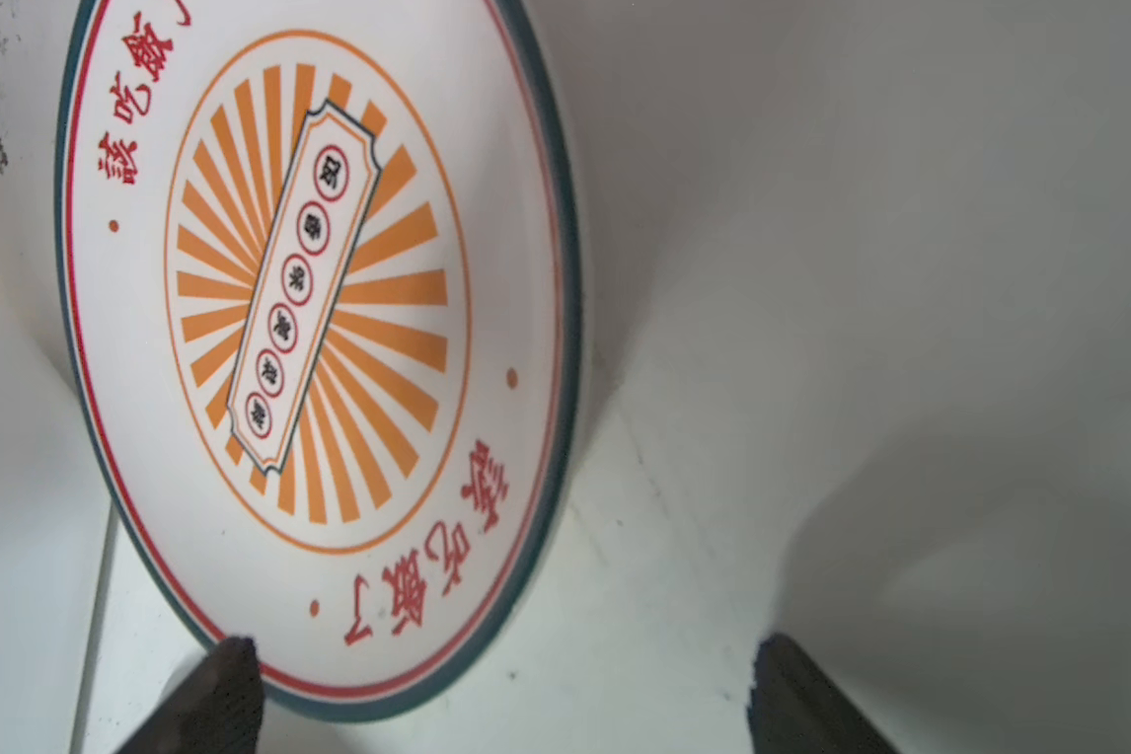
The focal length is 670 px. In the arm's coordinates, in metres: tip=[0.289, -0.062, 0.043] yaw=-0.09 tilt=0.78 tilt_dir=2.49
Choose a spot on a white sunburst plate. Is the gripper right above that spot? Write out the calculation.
White sunburst plate: pixel (322, 243)
Going straight down, the gripper lands at: (609, 581)
Gap right in the picture ≈ -0.066 m
Gap up in the picture ≈ 0.055 m
Picture right, in the arm's axes = (cos(yaw), sin(yaw)) = (cos(-0.09), sin(-0.09)) = (0.996, -0.090)
Picture up, in the arm's axes = (-sin(yaw), cos(yaw)) = (0.090, 0.996)
Move = gap right × picture right + gap up × picture up = -0.066 × (0.996, -0.090) + 0.055 × (0.090, 0.996) = (-0.061, 0.061) m
New position = tip + move = (0.289, -0.062) + (-0.061, 0.061) = (0.228, -0.001) m
Distance to move = √((-0.061)² + 0.061²) = 0.086 m
Lined up (within 0.02 m)? 0.086 ≥ 0.02, so no
